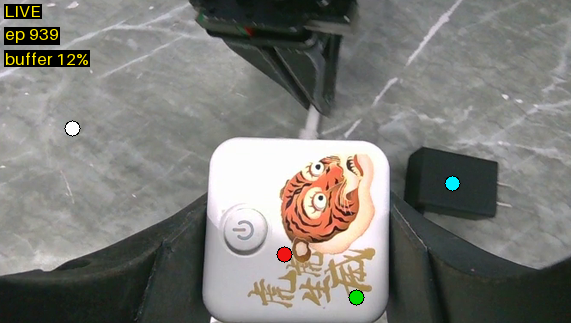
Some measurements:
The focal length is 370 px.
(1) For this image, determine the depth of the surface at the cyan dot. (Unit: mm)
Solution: 207 millimetres
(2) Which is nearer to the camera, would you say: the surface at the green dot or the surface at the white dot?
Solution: the surface at the green dot
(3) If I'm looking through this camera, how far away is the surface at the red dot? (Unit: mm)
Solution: 110 millimetres
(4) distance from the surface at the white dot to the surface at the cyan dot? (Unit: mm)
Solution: 226 millimetres
